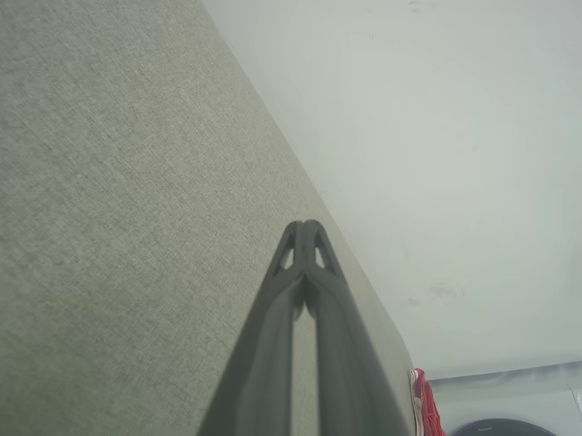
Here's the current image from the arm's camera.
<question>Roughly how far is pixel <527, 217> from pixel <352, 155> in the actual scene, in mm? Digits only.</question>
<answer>441</answer>
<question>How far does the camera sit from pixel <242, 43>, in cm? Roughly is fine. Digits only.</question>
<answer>56</answer>
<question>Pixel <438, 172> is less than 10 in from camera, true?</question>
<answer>No.</answer>
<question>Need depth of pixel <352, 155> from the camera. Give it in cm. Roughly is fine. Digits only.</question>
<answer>65</answer>
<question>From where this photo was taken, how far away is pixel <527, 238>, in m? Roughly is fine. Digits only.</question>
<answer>0.68</answer>
